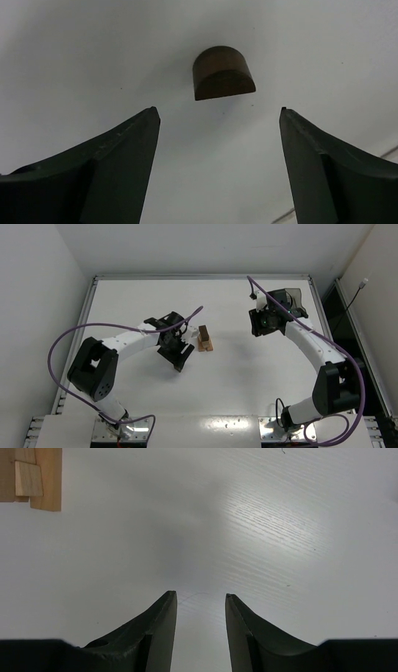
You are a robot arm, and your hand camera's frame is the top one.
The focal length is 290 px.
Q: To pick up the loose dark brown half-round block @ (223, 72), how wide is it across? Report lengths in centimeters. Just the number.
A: 3.3
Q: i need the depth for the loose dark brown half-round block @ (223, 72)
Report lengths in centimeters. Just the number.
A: 15.5
